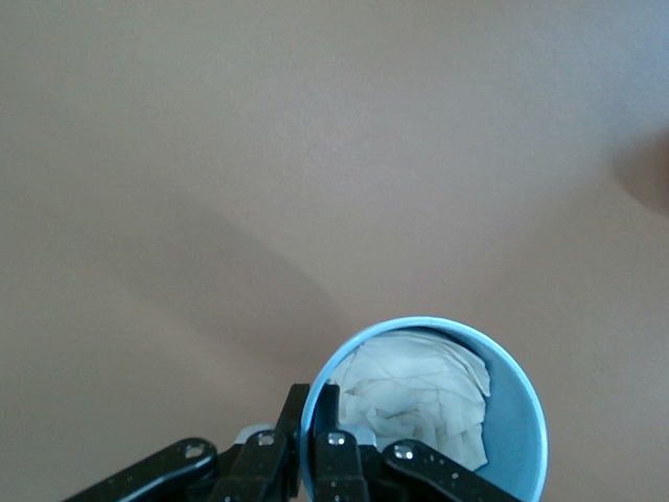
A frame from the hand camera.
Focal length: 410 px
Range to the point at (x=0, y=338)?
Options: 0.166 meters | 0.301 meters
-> 0.301 meters
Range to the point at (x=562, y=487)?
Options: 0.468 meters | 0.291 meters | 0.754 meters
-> 0.291 meters
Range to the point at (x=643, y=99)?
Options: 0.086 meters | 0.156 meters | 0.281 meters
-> 0.281 meters
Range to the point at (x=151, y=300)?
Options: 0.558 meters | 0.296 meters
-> 0.296 meters
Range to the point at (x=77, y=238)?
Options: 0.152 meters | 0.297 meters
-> 0.297 meters
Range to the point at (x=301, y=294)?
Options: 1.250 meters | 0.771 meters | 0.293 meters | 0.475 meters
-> 0.293 meters
